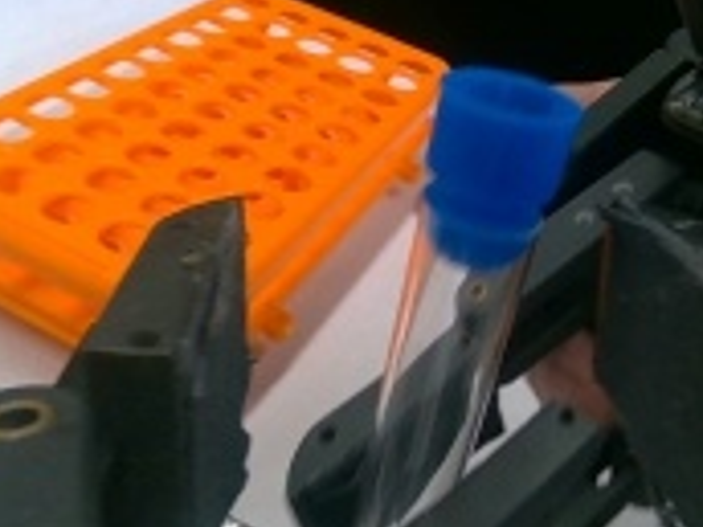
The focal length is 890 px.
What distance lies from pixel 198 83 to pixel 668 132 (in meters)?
0.23

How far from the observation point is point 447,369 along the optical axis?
11.0cm

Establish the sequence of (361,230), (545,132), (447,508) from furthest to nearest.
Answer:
(361,230), (447,508), (545,132)

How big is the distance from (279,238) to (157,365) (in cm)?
21.9

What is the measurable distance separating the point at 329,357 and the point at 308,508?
0.19 meters

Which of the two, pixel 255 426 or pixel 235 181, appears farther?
pixel 235 181

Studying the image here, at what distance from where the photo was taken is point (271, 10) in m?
0.44

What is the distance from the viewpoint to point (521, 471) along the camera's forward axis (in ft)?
0.41

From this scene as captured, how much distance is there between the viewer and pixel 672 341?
0.285 feet

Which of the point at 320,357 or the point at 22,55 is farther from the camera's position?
the point at 22,55

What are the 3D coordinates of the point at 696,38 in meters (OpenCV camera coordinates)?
(0.065, -0.042, 0.167)

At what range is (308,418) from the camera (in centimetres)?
30.1

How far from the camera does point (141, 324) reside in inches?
3.16

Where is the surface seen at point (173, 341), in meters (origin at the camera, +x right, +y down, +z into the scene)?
(-0.016, 0.007, 0.077)

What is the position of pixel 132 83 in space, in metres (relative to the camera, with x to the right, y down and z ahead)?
(-0.087, -0.071, 0.350)

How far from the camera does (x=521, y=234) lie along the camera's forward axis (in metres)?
0.10

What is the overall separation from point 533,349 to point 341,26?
0.31 meters

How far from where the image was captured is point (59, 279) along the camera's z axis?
0.27 m

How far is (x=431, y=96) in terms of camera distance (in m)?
0.40

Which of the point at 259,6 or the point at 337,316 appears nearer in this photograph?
the point at 337,316

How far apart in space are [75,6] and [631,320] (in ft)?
1.54

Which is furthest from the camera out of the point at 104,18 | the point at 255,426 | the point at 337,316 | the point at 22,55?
the point at 104,18

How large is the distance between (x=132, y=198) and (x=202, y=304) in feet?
0.71
